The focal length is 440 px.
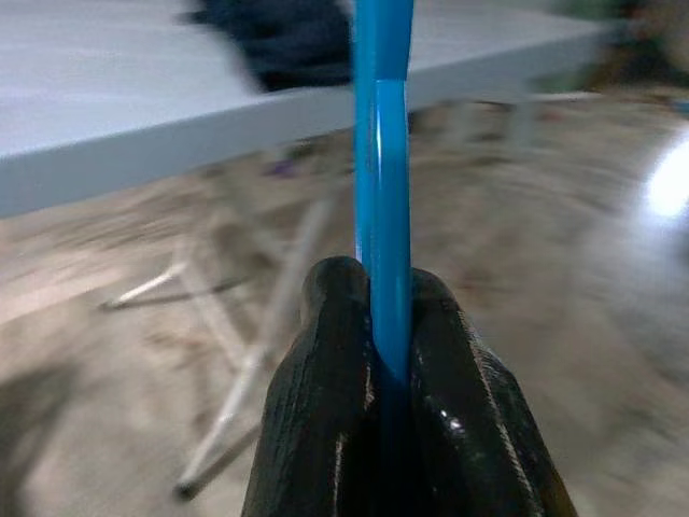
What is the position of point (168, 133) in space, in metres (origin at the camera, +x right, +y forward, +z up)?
(-0.130, 0.314, 0.089)

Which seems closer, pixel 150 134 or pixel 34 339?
pixel 150 134

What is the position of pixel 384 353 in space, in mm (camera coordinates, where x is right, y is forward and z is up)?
(5, 67, -15)

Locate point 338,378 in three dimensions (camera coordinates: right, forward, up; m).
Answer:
(-0.002, 0.060, -0.017)

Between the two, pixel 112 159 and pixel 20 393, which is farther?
pixel 20 393

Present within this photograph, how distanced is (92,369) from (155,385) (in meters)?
0.148

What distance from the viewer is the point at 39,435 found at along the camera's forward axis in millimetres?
840

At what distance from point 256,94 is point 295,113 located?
3.4 centimetres

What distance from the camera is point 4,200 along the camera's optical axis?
0.906 ft

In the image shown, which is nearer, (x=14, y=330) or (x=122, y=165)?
(x=122, y=165)

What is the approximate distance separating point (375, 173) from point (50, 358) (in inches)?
44.19

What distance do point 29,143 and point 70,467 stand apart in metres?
0.761

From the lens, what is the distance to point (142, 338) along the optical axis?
99.8 cm

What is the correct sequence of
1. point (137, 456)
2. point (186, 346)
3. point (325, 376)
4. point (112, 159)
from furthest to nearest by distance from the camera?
1. point (186, 346)
2. point (137, 456)
3. point (112, 159)
4. point (325, 376)

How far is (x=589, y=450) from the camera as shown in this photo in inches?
34.11

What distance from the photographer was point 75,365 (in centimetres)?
94.1

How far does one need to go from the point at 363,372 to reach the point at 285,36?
14.96 inches

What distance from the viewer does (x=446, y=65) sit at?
1.408ft

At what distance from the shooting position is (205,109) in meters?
0.331

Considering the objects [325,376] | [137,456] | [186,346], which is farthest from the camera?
[186,346]

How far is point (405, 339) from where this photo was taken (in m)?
0.067

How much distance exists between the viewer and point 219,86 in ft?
1.195
